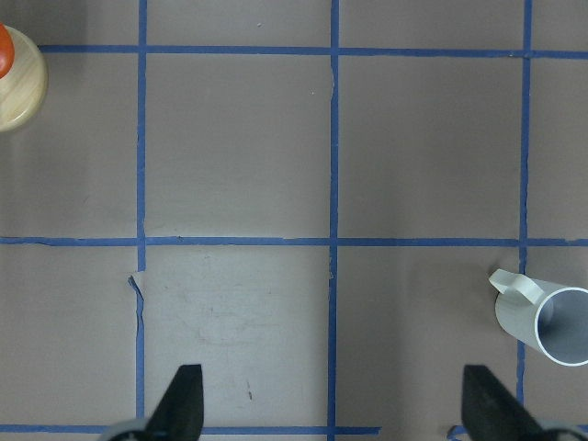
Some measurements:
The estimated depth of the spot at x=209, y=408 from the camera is 53.9 cm.
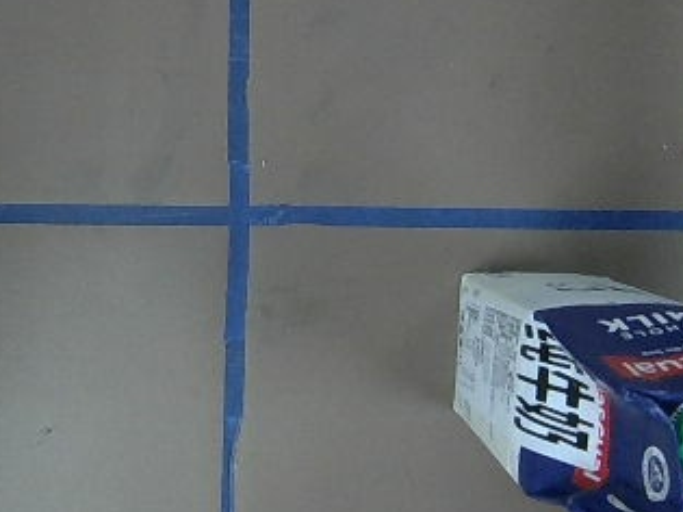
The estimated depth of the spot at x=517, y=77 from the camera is 49.7 cm.
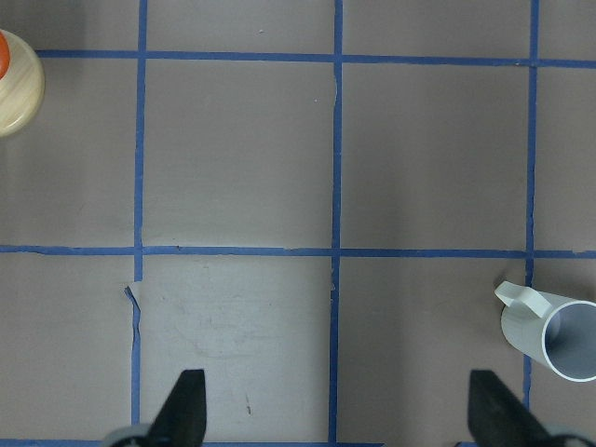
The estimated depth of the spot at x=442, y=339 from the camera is 53.8 cm.
